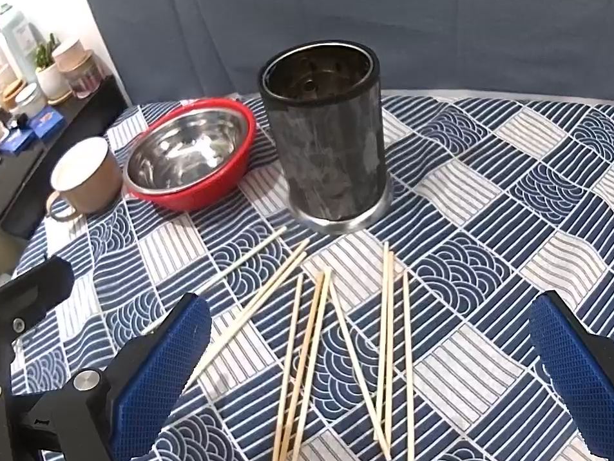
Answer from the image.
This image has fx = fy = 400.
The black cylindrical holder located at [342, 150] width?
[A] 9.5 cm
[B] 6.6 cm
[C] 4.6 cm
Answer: A
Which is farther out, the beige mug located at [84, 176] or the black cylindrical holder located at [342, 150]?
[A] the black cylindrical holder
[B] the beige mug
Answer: B
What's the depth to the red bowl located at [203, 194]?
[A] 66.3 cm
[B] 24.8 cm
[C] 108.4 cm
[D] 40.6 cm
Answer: D
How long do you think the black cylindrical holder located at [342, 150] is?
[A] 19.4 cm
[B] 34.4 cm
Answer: A
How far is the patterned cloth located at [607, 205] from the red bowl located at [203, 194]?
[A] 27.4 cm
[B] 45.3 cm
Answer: B
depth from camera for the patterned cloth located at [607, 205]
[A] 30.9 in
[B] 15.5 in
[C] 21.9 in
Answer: B
